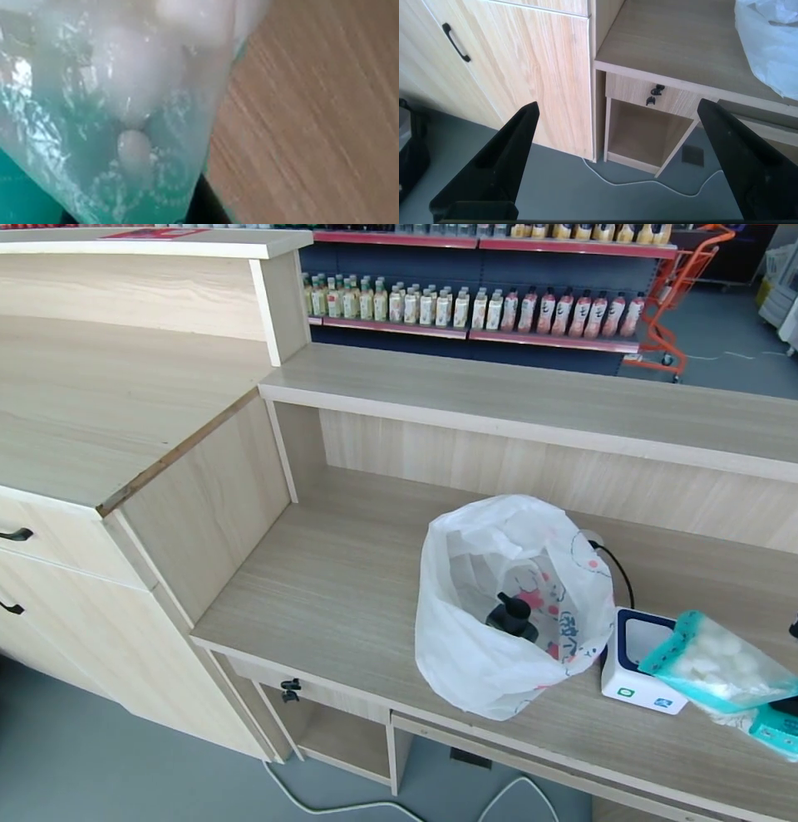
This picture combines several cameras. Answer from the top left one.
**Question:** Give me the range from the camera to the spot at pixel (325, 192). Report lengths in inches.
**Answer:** That's 13in.

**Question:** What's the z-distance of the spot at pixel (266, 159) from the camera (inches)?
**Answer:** The camera is 12in from the spot at pixel (266, 159).

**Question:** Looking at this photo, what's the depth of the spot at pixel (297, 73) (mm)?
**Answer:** The spot at pixel (297, 73) sits about 313mm away.

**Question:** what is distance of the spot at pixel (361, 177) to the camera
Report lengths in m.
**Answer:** Roughly 0.34m from the viewpoint.

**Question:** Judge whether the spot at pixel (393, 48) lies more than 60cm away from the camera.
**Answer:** no

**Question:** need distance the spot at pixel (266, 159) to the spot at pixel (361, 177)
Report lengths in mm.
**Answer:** The distance is about 66mm.

